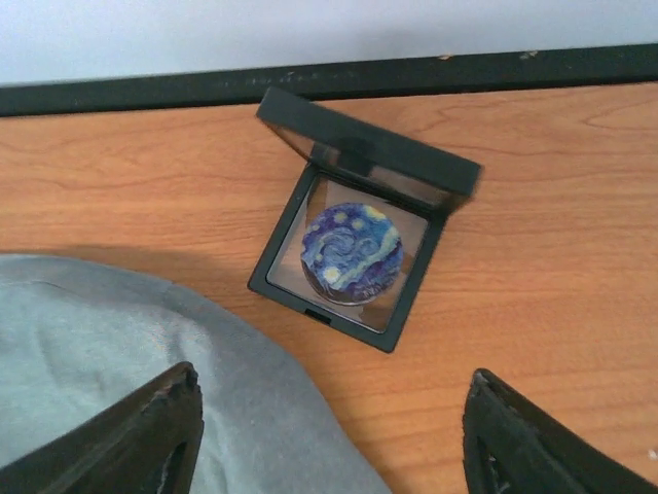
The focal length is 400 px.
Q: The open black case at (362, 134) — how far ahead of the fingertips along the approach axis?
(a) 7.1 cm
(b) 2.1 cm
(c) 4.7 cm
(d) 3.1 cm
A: (c)
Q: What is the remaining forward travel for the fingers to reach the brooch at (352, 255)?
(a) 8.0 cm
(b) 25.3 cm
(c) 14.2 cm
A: (a)
